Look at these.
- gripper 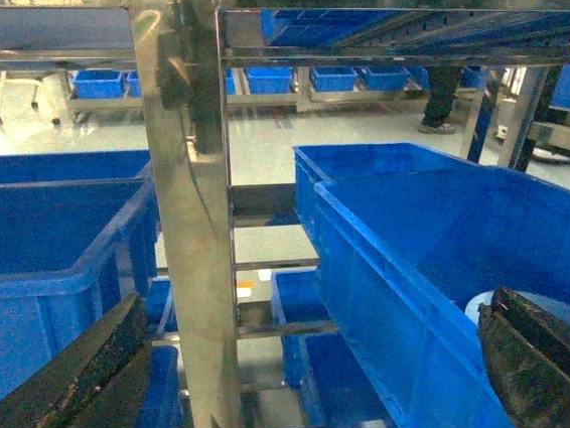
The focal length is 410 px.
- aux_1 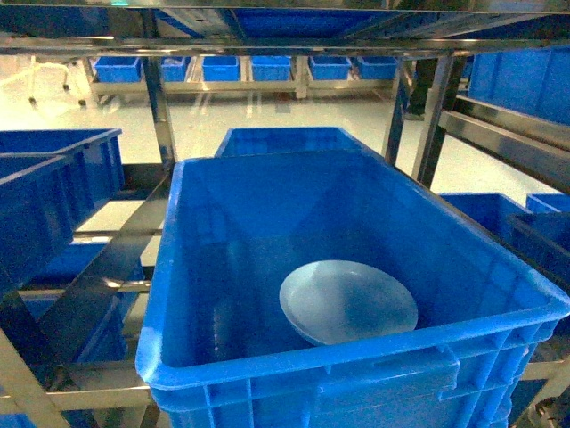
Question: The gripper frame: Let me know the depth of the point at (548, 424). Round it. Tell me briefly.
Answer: The camera is separated from the point at (548, 424) by 8cm.

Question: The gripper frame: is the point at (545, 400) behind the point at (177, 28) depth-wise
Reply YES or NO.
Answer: NO

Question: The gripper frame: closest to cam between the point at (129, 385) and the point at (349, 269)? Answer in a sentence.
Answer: Checking the point at (129, 385) against the point at (349, 269), the one with less depth is the point at (129, 385).

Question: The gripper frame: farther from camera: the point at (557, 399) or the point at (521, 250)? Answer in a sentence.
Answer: Comparing the point at (557, 399) with the point at (521, 250), the object at greater depth is the point at (521, 250).

